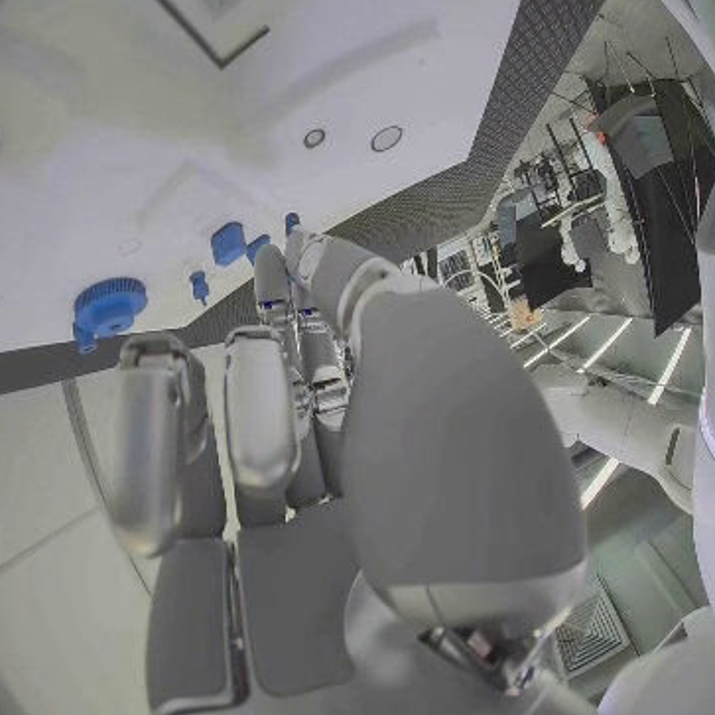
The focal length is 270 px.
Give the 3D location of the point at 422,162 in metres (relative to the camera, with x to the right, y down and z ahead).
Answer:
(0.054, -0.132, 0.195)

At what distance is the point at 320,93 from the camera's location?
0.311 feet

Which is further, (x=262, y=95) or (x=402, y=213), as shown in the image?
(x=402, y=213)

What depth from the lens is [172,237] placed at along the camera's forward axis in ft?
0.474

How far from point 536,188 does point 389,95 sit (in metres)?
2.061

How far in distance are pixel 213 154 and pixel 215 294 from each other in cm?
19.6

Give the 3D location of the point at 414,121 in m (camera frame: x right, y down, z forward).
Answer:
(0.035, -0.120, 0.140)

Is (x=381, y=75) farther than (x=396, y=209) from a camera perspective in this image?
No

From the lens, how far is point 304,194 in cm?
17.3

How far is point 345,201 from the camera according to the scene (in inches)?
8.31

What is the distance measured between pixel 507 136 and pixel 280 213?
0.224 meters

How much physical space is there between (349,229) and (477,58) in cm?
19.9

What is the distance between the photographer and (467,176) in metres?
0.265

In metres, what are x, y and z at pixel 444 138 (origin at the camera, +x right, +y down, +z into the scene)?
(0.066, -0.135, 0.170)

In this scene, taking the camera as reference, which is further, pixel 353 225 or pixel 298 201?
pixel 353 225

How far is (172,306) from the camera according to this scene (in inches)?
9.56

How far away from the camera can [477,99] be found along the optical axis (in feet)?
0.436

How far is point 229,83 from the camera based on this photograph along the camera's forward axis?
0.243ft

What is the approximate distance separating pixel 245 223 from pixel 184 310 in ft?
0.518

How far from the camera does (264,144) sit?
0.371ft

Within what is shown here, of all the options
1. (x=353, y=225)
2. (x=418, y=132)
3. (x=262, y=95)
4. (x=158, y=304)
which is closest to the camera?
(x=262, y=95)

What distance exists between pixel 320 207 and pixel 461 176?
176 millimetres

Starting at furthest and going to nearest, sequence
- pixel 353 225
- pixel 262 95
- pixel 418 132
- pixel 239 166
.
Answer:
pixel 353 225
pixel 418 132
pixel 239 166
pixel 262 95
